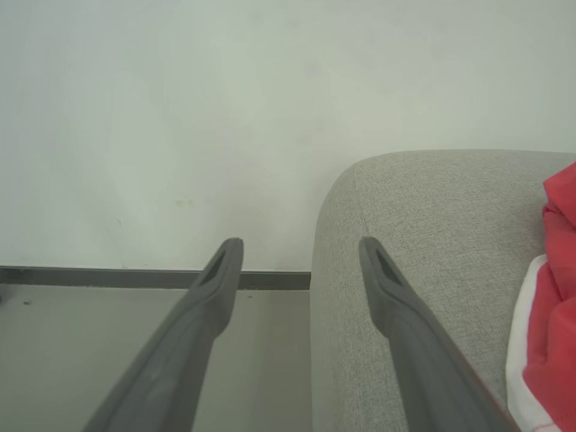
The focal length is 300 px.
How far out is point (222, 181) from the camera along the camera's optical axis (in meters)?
0.50

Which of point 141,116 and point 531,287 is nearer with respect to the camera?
point 531,287

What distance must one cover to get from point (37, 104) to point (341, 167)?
0.47 meters

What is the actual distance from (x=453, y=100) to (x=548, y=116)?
0.15 m

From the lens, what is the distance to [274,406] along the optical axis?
1.403 feet

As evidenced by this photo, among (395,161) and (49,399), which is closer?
(395,161)

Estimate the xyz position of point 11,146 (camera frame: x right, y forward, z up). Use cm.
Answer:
(-45.0, 49.9, 11.4)

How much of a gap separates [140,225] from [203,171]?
0.17 metres

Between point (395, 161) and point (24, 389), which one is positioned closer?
point (395, 161)

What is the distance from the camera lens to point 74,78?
1.435 ft

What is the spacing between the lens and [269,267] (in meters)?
0.60

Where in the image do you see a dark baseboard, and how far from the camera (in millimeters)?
(108, 276), 636 millimeters

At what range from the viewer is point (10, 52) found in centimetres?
42.6

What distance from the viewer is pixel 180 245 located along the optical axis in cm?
58.1

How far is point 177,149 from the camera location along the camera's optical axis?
1.573ft

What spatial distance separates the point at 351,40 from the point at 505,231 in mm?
309

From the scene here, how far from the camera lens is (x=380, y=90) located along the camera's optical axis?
16.03 inches

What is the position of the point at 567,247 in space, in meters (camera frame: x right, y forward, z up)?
(0.152, 0.142, -0.016)
